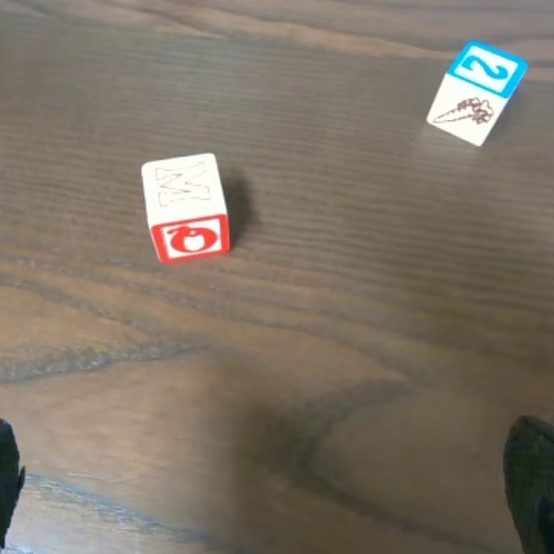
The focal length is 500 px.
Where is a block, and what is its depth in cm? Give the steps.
Position in the image: (485, 74)
Opposite edges: (445, 74), (503, 106)
Span in pixels = √((503 - 445)² + (106 - 74)²) = 66 px
True span ≈ 2.9 cm
Distance from the camera = focal length · true span / span in pixels = 500 · 2.9 / 66 = 22.0 cm
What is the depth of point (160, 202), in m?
0.19
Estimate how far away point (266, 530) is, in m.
0.17
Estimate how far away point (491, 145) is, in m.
0.24
